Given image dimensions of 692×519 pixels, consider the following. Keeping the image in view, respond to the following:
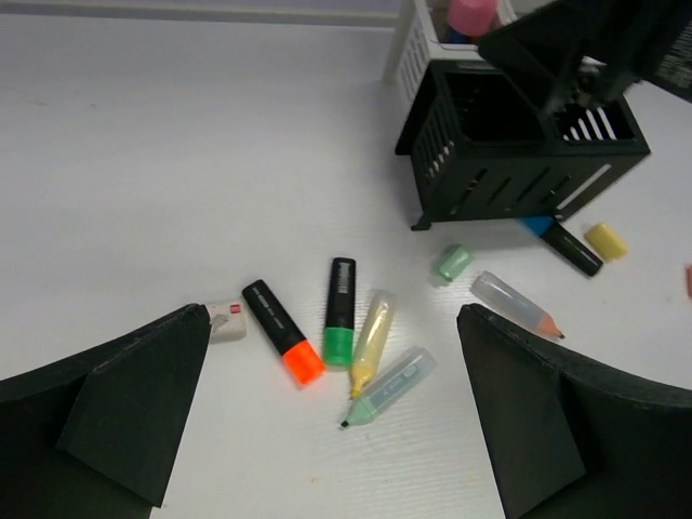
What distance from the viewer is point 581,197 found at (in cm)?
42.9

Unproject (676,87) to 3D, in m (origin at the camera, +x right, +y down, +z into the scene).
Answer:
(0.176, -0.096, 0.225)

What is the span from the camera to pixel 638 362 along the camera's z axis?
0.431m

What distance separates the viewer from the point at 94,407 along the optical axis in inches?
3.35

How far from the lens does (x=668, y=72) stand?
225 mm

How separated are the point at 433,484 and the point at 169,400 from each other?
30.5 cm

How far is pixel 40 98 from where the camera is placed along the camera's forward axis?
441 millimetres

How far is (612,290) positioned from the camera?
46.0cm

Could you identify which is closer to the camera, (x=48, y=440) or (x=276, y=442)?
(x=48, y=440)

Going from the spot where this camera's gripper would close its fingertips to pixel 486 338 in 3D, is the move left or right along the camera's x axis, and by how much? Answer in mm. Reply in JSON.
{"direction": "right", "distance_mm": 46}

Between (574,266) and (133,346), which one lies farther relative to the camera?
(574,266)

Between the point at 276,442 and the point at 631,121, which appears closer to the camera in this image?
the point at 276,442

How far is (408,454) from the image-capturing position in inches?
14.30

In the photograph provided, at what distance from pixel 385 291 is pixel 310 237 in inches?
3.67

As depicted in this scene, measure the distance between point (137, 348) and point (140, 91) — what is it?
18.03 inches

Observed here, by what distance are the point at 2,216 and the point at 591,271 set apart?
0.590 meters

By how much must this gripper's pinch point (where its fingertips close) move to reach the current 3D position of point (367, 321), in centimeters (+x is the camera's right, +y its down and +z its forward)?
(2.3, 3.6, 24.7)

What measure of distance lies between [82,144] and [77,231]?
101mm

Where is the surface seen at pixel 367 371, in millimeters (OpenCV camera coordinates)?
(16, 94, 375)

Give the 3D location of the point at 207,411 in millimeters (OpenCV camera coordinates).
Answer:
(-118, 122, 351)

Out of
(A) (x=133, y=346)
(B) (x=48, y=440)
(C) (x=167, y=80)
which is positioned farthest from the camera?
(C) (x=167, y=80)

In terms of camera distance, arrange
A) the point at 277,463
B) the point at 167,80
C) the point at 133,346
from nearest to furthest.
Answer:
1. the point at 133,346
2. the point at 277,463
3. the point at 167,80

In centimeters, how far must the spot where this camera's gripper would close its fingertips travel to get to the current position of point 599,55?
22.3

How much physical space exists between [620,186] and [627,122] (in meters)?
0.168

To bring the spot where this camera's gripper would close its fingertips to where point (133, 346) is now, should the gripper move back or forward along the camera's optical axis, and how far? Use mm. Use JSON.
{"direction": "back", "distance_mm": 47}

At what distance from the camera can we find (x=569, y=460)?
7.7 cm

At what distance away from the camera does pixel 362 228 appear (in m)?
0.442
